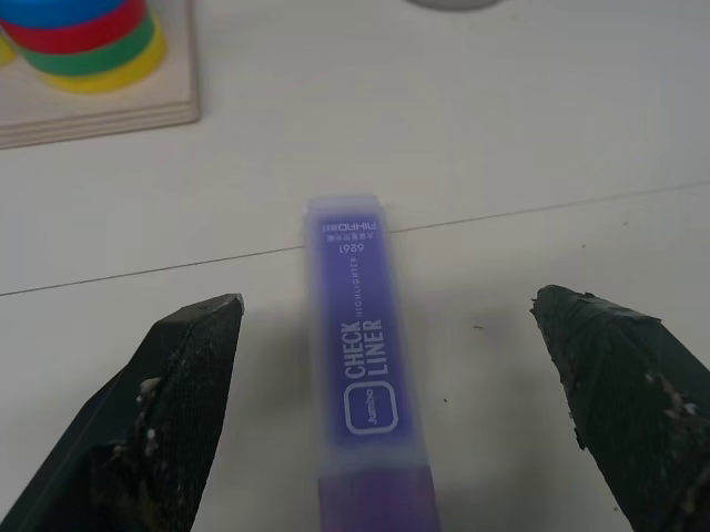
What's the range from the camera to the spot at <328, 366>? 4.6 inches, roughly.
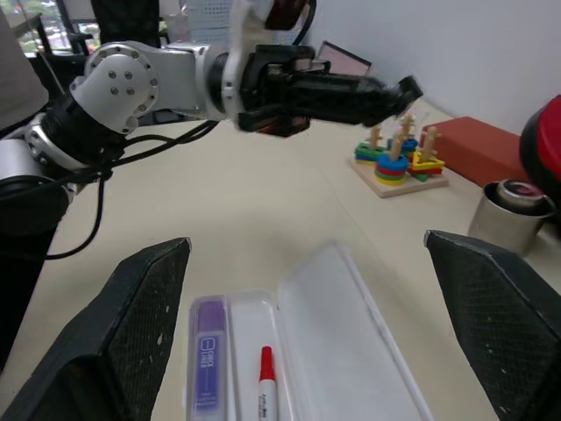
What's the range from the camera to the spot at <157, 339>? 3.0 inches, roughly.
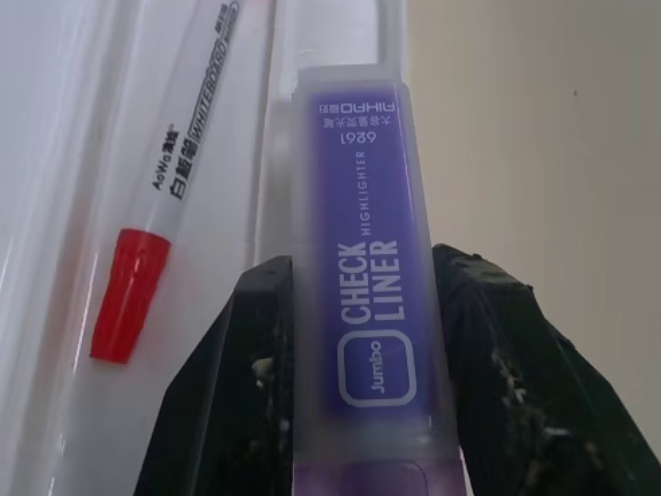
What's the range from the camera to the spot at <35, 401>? 5.6 inches, roughly.
